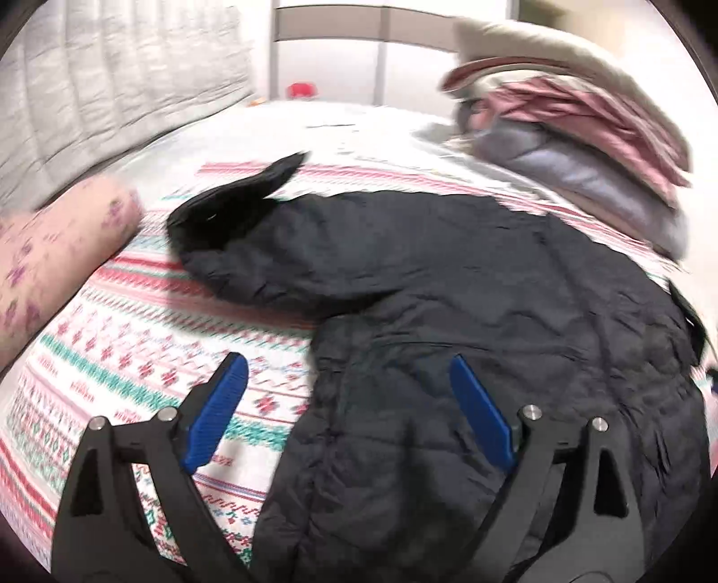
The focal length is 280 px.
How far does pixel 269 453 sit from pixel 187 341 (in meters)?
0.122

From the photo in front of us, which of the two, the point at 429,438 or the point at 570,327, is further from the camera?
the point at 570,327

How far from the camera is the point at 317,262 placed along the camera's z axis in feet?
0.769

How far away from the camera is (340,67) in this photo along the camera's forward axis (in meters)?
1.290

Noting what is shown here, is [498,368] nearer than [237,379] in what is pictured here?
No

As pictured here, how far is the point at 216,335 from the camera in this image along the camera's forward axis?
0.215 meters

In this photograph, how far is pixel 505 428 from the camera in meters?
0.065

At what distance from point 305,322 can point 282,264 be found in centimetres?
5.3

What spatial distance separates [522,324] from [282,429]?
0.231 meters

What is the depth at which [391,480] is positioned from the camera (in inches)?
5.01

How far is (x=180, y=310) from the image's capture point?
0.229m

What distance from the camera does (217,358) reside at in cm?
19.9

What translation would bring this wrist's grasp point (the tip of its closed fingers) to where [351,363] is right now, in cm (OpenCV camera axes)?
(0.0, 1.7, 5.4)

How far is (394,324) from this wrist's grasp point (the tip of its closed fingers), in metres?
0.092

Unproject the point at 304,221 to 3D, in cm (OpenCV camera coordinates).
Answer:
(-4.5, -6.4, 25.8)

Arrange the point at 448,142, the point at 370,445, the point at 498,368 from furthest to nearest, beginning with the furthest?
the point at 448,142, the point at 498,368, the point at 370,445

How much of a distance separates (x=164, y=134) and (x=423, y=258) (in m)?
0.880

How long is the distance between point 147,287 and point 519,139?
0.743 meters

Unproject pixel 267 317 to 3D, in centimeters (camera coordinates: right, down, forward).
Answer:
(-7.3, 2.6, 23.3)

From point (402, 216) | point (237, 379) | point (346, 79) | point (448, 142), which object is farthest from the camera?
point (346, 79)

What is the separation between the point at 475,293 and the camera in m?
0.250

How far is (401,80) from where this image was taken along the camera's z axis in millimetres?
1337

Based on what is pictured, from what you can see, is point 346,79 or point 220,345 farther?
point 346,79

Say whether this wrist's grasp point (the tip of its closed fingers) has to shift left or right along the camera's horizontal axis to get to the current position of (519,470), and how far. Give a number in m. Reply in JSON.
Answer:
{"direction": "right", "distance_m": 0.042}

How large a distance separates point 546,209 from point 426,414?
55.9 centimetres

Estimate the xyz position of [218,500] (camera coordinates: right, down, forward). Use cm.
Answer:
(-8.4, 13.5, 12.0)

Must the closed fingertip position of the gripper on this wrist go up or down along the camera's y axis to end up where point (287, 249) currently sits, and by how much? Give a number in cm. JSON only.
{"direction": "up", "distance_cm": 6.7}
